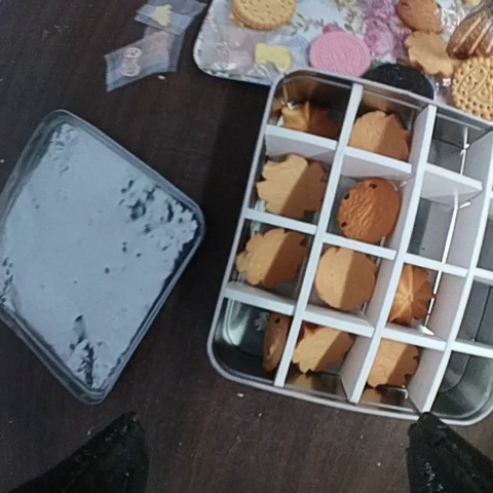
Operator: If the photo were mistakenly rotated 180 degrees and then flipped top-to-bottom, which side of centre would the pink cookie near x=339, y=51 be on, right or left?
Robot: Left.
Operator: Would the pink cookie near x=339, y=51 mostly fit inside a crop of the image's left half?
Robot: No.
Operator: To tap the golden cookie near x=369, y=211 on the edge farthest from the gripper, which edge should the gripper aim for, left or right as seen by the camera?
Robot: Right.
